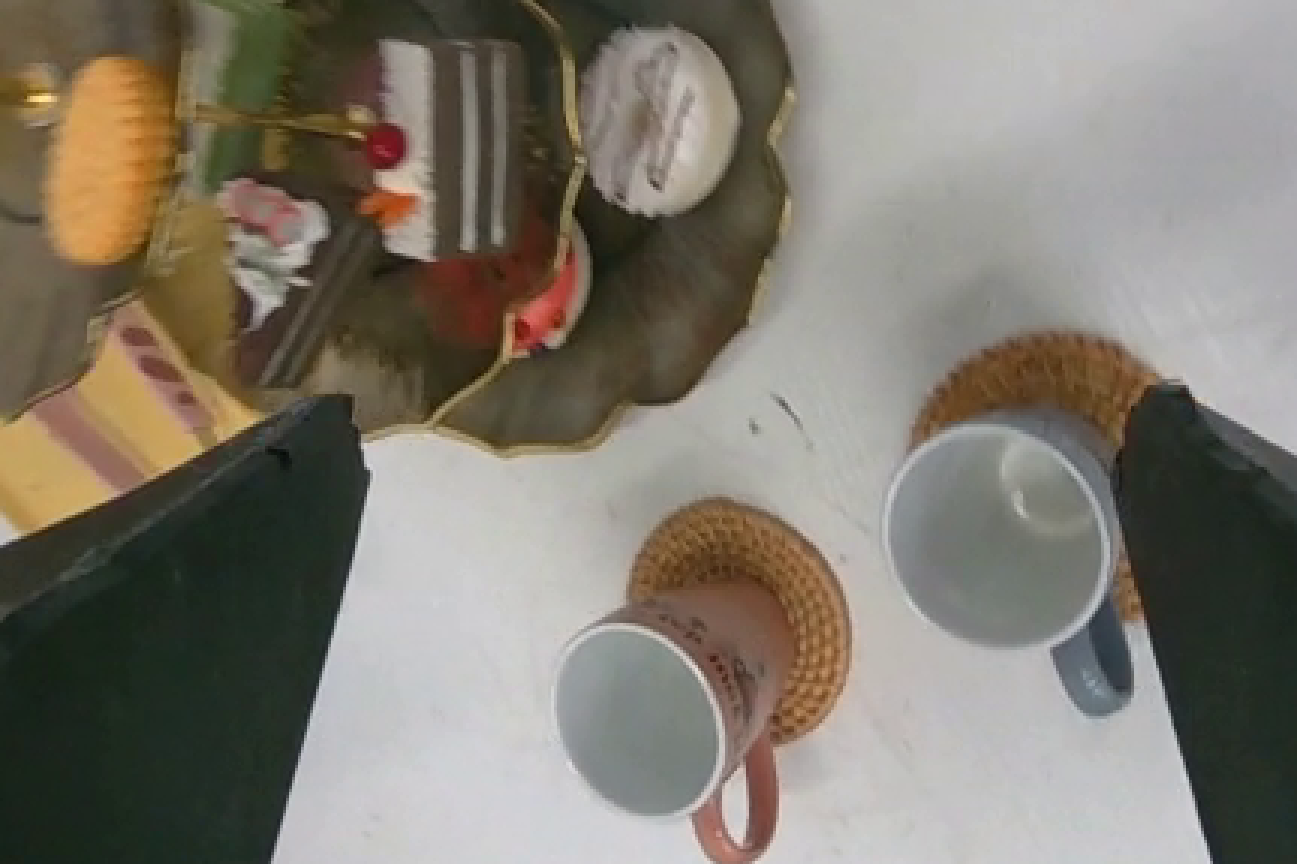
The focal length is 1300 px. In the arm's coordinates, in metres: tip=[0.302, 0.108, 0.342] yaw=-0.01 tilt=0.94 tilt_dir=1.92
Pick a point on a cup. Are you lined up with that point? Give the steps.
Cup: pixel (669, 675)
Spot straight below the gripper: (1169, 292)
Gap right in the image ≈ -0.163 m
Gap up in the image ≈ -0.138 m
Image right, in the arm's axes = (cos(yaw), sin(yaw)) = (cos(-0.01), sin(-0.01)) = (1.000, -0.010)
Image up, in the arm's axes = (-sin(yaw), cos(yaw)) = (0.010, 1.000)
Move = gap right * image right + gap up * image up = -0.163 * (1.000, -0.010) + (-0.138) * (0.010, 1.000) = (-0.164, -0.136) m
Goal = tip + move = (0.302, 0.108) + (-0.164, -0.136) = (0.138, -0.028) m
Distance to move = sqrt((-0.164)^2 + (-0.136)^2) = 0.213 m
Lined up (within 0.02 m)? 0.213 >= 0.02, so no
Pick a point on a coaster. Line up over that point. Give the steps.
Coaster: pixel (723, 540)
Spot straight below the gripper: (1169, 292)
Gap right in the image ≈ -0.171 m
Gap up in the image ≈ -0.102 m
Image right, in the arm's axes = (cos(yaw), sin(yaw)) = (cos(-0.01), sin(-0.01)) = (1.000, -0.010)
Image up, in the arm's axes = (-sin(yaw), cos(yaw)) = (0.010, 1.000)
Move = gap right * image right + gap up * image up = -0.171 * (1.000, -0.010) + (-0.102) * (0.010, 1.000) = (-0.172, -0.100) m
Goal = tip + move = (0.302, 0.108) + (-0.172, -0.100) = (0.130, 0.008) m
Distance to move = sqrt((-0.172)^2 + (-0.100)^2) = 0.199 m
Already lined up (within 0.02 m)? 0.199 >= 0.02, so no
